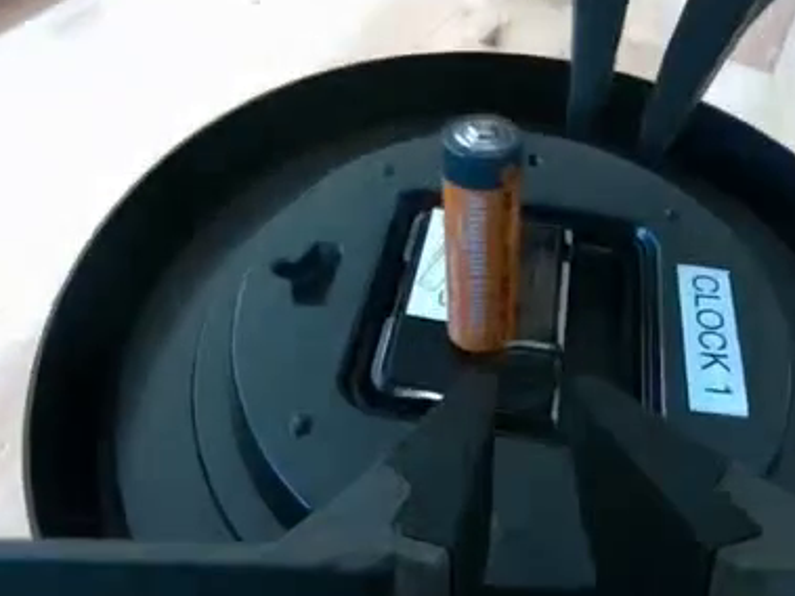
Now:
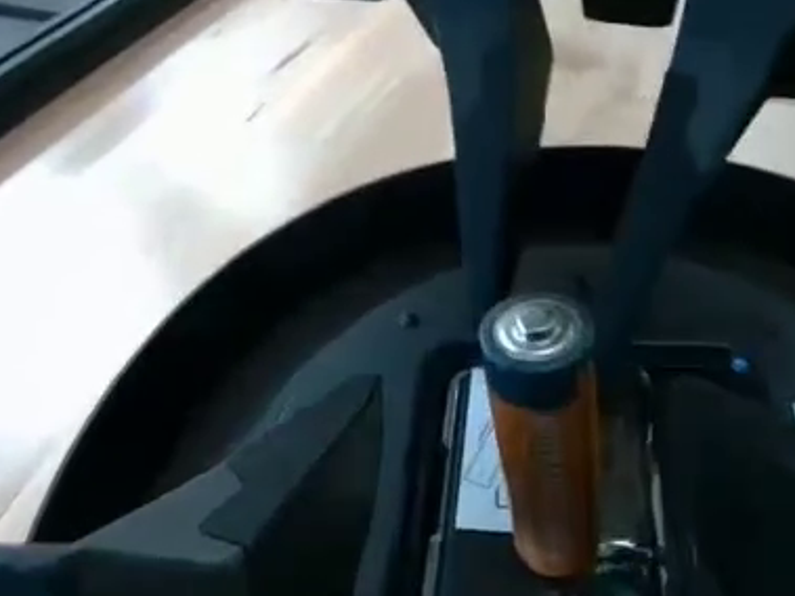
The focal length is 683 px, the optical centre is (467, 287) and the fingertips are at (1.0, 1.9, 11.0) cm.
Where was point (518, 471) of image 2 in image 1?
[453, 245]
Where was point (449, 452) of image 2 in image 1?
[408, 264]
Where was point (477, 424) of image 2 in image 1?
[431, 249]
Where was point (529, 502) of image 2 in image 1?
[459, 277]
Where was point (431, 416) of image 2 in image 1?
[397, 239]
